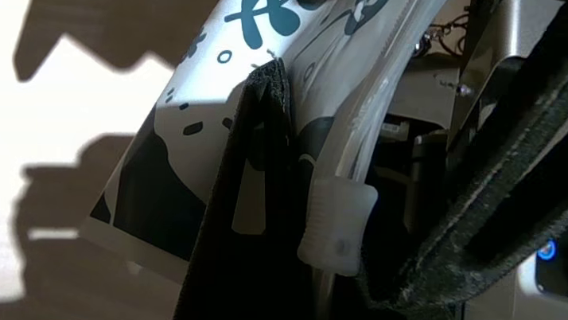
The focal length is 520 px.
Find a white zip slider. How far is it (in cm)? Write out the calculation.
Pixel: (336, 227)
Opposite edges: (324, 271), (347, 178)
Span in the image = √((347 - 324)² + (271 - 178)²) = 96 px
Physical span ≈ 1.4 cm
Depth = focal length × physical span / span in the image = 520 × 1.4 / 96 = 7.6 cm
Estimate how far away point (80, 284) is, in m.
0.20
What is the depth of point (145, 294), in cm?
21.0
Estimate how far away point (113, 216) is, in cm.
13.5
